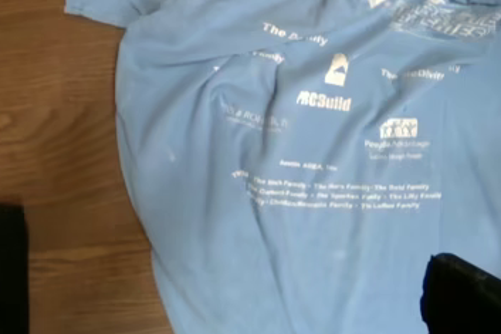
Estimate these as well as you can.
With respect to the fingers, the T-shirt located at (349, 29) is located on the right.
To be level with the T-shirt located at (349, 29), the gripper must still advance 14 inches.
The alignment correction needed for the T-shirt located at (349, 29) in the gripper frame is 5 inches to the right and 2 inches down.
